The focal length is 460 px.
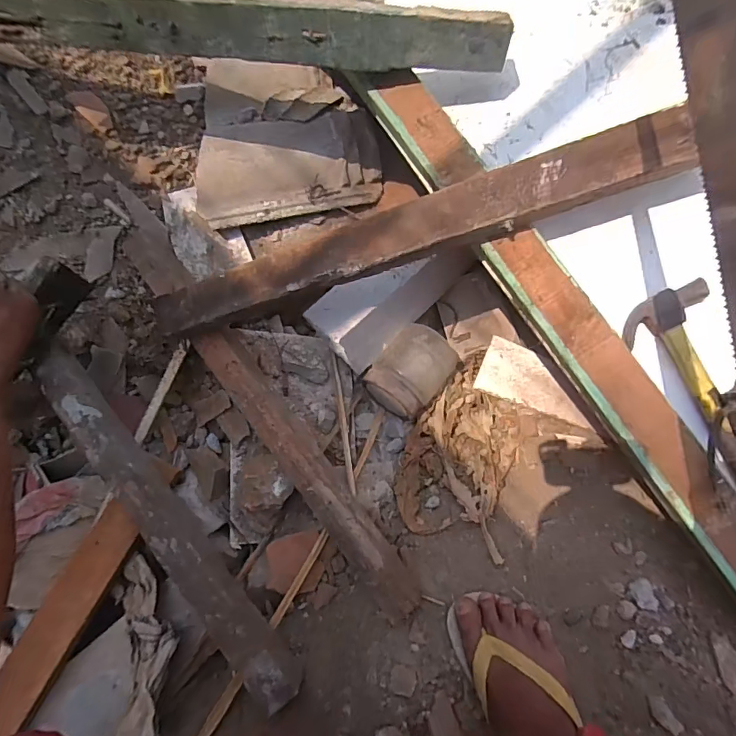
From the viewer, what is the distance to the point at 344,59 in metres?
0.52

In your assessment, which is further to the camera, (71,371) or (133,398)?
(133,398)

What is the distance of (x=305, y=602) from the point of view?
1.996 feet

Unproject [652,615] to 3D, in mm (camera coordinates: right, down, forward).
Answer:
(309, 269, 498)

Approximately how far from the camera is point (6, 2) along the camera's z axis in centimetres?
48.8

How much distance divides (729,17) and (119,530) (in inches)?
29.08

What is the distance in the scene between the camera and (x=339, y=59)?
52.2 cm

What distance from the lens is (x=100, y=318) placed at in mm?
658

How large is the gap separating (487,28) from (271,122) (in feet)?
1.09

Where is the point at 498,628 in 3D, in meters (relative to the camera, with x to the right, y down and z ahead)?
(0.141, 0.283, 0.497)

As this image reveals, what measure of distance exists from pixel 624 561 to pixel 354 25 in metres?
0.67

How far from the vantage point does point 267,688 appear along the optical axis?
48.3 cm

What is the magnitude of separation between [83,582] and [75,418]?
0.20 meters

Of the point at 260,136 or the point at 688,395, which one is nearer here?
the point at 688,395

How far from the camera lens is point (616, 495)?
1.886 feet

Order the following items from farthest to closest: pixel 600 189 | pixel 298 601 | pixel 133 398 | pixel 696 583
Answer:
pixel 133 398 → pixel 298 601 → pixel 696 583 → pixel 600 189

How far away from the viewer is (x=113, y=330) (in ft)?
2.19

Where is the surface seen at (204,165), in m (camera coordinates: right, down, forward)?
(-0.229, -0.284, 0.641)

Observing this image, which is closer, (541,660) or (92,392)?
(541,660)

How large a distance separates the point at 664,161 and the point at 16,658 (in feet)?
2.90

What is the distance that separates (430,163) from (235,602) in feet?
1.79

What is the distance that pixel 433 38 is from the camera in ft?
1.62

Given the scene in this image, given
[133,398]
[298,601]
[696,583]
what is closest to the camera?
[696,583]
